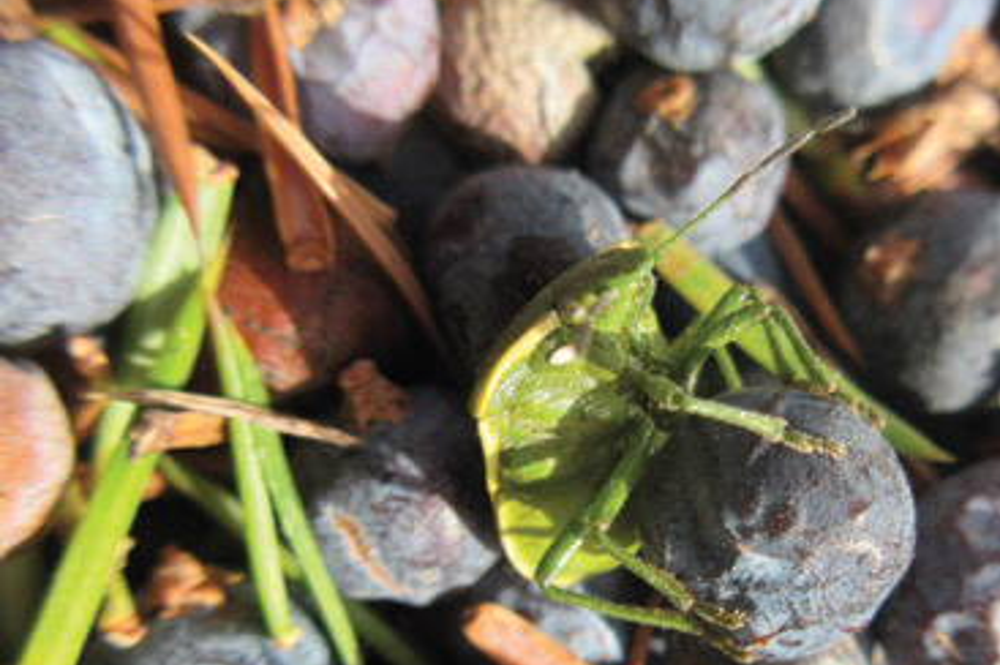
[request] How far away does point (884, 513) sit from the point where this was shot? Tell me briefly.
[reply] It's 3.8 cm away.
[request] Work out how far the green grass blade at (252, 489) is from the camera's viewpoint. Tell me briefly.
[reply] I'd estimate 4.0 cm.
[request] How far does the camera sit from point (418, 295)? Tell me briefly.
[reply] Close to 4.4 cm.
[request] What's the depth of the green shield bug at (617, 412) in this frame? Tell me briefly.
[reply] Looks like 4.2 cm.
